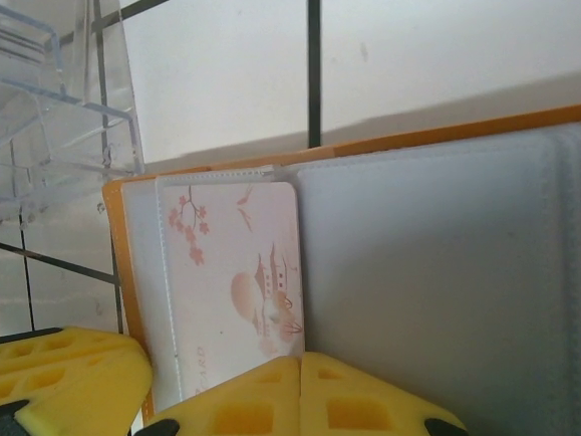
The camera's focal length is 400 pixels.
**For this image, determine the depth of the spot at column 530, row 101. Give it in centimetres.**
7.0 centimeters.

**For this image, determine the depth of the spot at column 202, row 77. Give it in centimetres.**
12.0 centimeters.

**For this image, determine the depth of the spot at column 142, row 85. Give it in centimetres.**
13.8 centimeters.

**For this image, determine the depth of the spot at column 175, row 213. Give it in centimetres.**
11.3 centimeters.

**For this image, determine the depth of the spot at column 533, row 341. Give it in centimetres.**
6.0 centimeters.

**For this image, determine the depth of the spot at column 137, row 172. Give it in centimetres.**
14.4 centimeters.

